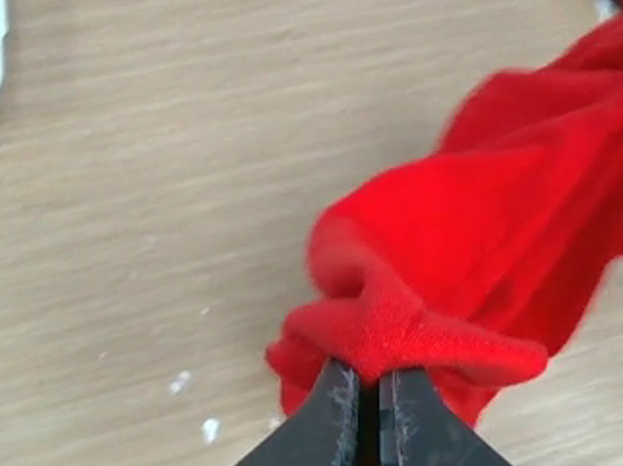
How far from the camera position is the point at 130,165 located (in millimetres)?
637

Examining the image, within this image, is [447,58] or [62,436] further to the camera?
[447,58]

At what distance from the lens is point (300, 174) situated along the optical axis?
2.115ft

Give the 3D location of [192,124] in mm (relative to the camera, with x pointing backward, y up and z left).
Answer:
(-652, 90, 97)

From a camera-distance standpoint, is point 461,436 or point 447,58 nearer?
point 461,436

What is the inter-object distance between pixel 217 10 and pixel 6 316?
0.31 metres

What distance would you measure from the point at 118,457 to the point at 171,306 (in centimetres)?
11.8

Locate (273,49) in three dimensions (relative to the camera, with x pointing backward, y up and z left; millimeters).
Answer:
(-680, 161, 31)

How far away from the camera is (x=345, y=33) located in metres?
0.69

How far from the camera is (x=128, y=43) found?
2.205 feet

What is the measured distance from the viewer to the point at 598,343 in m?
0.62

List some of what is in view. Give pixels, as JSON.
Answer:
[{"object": "cloth", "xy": [548, 211]}]

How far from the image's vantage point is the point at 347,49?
2.248 feet

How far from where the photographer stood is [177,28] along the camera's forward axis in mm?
680

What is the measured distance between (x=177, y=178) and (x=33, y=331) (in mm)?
160

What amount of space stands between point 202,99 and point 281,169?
9.1 cm

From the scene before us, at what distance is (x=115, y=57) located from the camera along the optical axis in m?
0.67

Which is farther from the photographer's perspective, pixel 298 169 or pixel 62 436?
pixel 298 169
